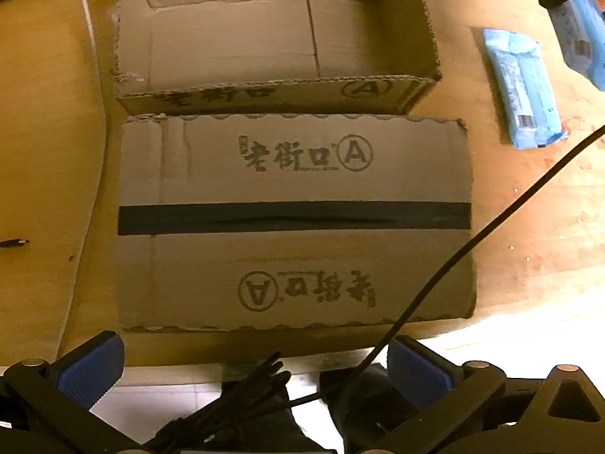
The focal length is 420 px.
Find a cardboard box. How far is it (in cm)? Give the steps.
Position in the image: (274, 221)
Opposite edges: (293, 116), (293, 327)
Span in the image = 327 - 116 = 211 px
Real span ≈ 12.6 cm
Depth = focal length * real span / span in the image = 420 * 12.6 / 211 = 25.1 cm
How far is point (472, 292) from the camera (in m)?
0.240
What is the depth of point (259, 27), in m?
0.335
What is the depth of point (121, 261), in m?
0.237
